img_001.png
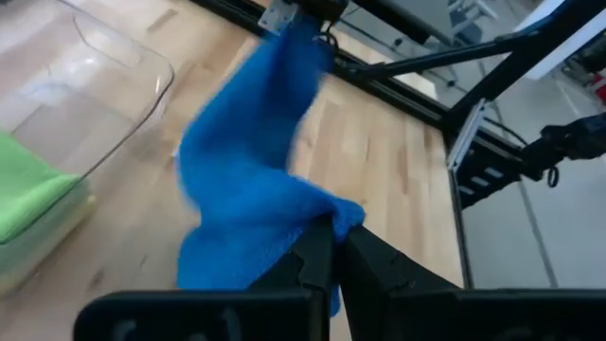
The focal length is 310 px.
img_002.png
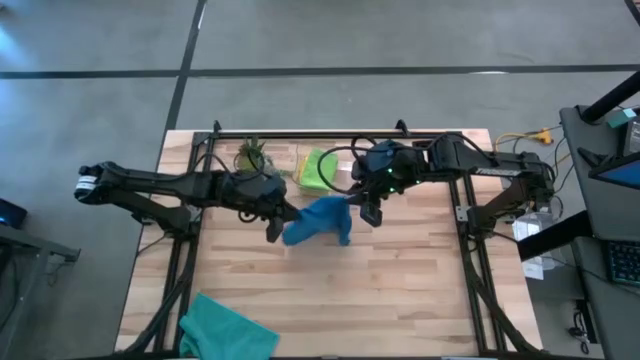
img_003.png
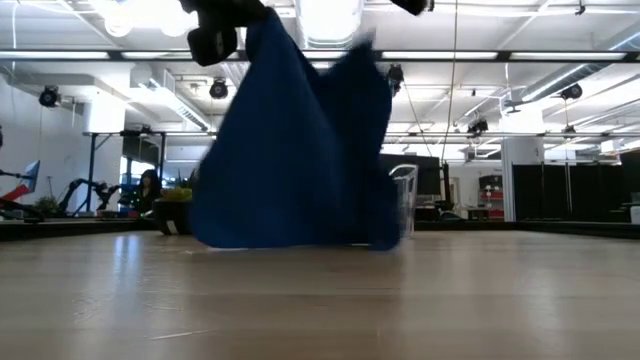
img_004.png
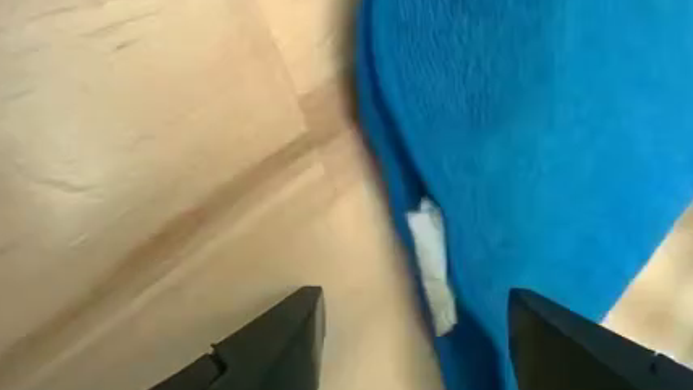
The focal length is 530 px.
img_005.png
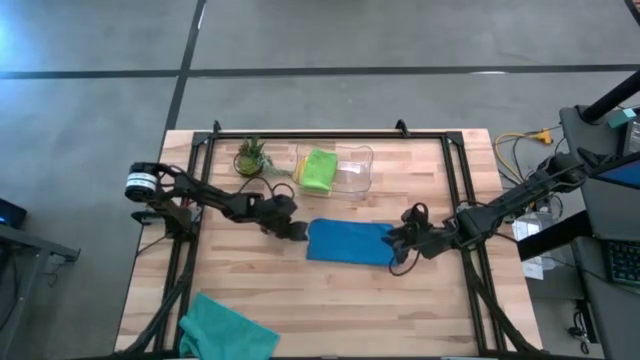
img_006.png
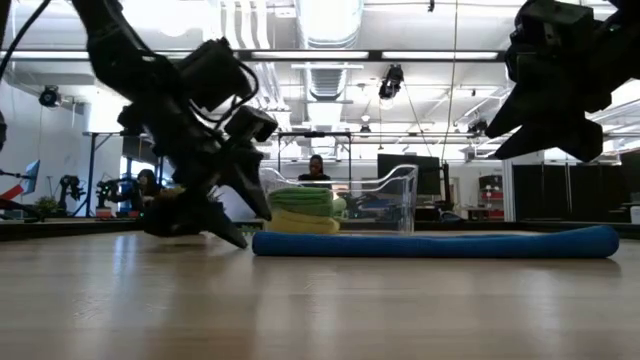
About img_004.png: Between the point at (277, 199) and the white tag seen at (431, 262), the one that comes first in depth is the point at (277, 199).
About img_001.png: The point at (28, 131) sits 31.7 centimeters from the camera.
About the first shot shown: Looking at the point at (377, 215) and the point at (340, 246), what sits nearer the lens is the point at (340, 246).
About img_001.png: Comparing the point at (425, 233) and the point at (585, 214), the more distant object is the point at (585, 214).
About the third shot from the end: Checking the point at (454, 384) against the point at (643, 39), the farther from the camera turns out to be the point at (643, 39).
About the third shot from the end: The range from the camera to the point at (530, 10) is 13.8 centimeters.
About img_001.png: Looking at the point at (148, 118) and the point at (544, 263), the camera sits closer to the point at (148, 118).
